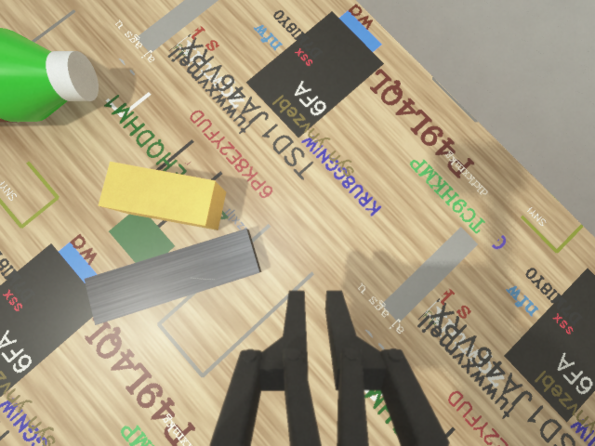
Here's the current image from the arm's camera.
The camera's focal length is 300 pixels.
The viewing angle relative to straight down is 7°.
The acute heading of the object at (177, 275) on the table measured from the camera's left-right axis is 18°.
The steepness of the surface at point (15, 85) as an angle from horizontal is 52°.
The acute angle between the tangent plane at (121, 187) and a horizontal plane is 0°.
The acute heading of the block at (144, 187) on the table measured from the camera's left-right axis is 10°.
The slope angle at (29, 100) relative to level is 74°.
